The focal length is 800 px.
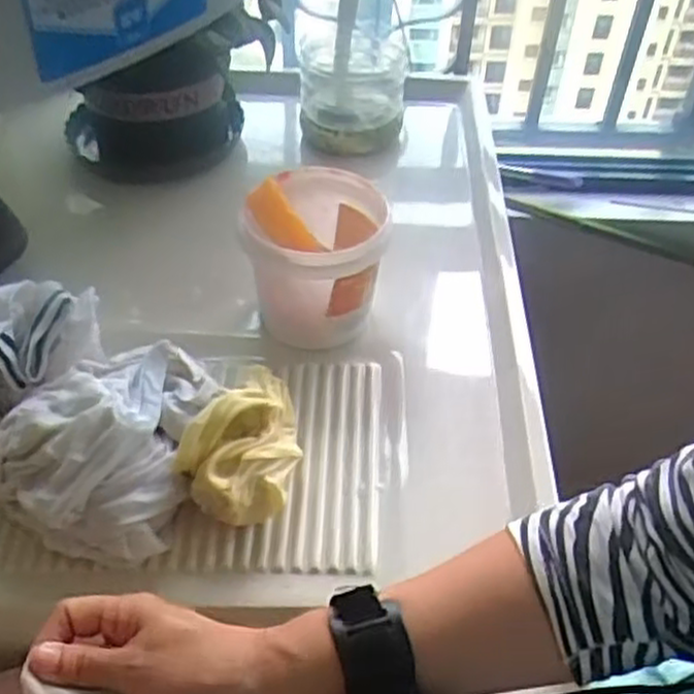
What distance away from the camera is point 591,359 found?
4.277 ft

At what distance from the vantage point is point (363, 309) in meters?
0.65

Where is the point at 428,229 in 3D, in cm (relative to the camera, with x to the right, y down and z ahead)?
(12.6, -18.3, 123.9)

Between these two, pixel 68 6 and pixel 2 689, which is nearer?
pixel 68 6

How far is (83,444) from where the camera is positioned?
502 mm

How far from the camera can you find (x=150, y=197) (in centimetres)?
85.7

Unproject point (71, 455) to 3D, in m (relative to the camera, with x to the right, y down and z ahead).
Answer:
(-0.175, 0.069, 0.504)

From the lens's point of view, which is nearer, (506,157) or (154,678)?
(154,678)

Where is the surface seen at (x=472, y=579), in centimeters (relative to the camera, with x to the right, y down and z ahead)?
(6.4, 11.9, 41.2)

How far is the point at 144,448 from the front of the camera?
53.3 cm

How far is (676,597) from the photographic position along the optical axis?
391 millimetres

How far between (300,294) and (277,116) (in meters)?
0.53

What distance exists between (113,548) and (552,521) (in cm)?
27.9

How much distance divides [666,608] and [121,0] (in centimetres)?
35.9

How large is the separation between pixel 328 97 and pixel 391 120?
7.2 centimetres

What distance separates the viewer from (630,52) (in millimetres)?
1177

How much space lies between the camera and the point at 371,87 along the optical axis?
2.859 ft

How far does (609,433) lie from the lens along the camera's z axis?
141.0 centimetres

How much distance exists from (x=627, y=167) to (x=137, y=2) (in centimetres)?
108.6

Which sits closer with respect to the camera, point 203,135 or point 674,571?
point 674,571

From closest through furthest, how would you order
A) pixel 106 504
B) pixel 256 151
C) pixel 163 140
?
pixel 106 504 < pixel 163 140 < pixel 256 151

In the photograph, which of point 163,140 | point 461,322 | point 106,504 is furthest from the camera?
point 461,322

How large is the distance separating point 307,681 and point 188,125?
59.1cm
